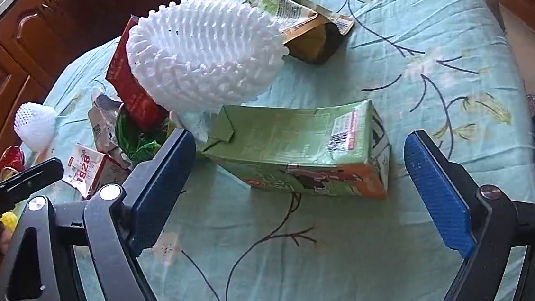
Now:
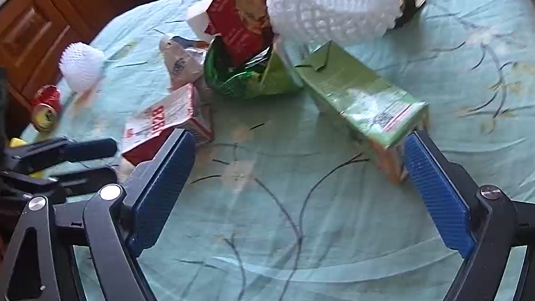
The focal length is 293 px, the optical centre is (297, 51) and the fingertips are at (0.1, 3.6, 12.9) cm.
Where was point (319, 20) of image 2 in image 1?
[183, 80]
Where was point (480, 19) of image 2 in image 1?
[419, 41]
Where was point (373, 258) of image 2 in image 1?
out of view
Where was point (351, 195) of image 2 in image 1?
[273, 273]
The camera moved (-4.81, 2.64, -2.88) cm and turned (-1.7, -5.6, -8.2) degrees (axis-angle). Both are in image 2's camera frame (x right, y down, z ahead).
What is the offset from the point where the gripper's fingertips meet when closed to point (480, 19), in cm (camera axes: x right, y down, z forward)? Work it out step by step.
Match in image 1: (419, 41)
Lens distortion: too large to triangulate
Depth by eye ≈ 19.9 cm
Right of the camera ≈ 14.5 cm
Down from the camera ≈ -2.6 cm
Offset = (right, down, depth) - fingertips = (14.5, -2.6, 19.9) - (0.1, 3.6, 12.9) = (14.4, -6.2, 7.0) cm
Between the fingers? no
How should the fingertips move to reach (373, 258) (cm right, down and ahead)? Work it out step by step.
Match in image 1: out of view, so can't triangulate
Depth by eye ≈ 11.9 cm
Right of the camera ≈ 3.9 cm
Down from the camera ≈ 10.6 cm
Offset = (right, down, depth) - fingertips = (3.9, 10.6, 11.9) - (0.1, 3.6, 12.9) = (3.8, 7.0, -1.0) cm
Between the fingers? no
